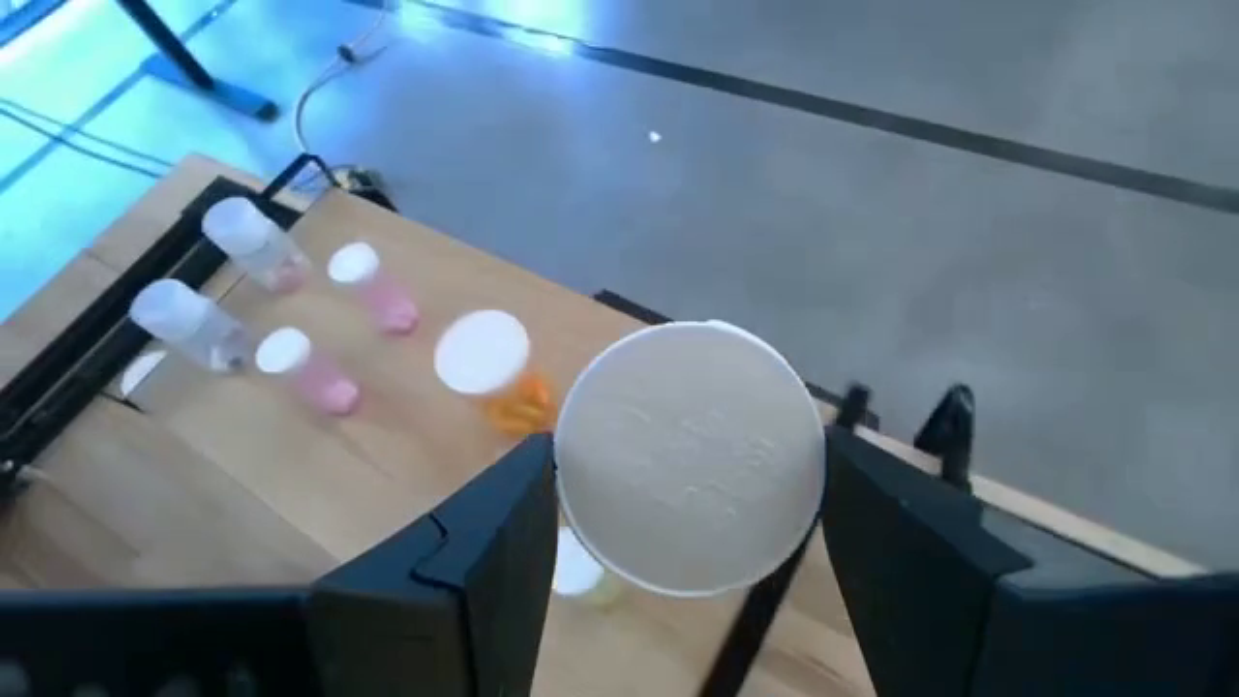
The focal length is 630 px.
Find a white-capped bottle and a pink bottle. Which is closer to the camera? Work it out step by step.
White-capped bottle: pixel (239, 229), depth: about 38.1 cm
Pink bottle: pixel (355, 272), depth: about 34.0 cm
Compare the depths: 34.0 < 38.1
Closer to the camera: pink bottle
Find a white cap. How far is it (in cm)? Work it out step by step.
Location: (169, 310)
Endpoints: (142, 293), (198, 328)
Span in the image = sqrt((198 - 142)^2 + (328 - 293)^2) = 66 px
True span: about 3.6 cm
Depth = focal length * true span / span in the image = 630 * 3.6 / 66 = 34.4 cm
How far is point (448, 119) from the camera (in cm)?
204.6
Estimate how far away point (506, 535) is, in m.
0.07
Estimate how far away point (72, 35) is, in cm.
264.4
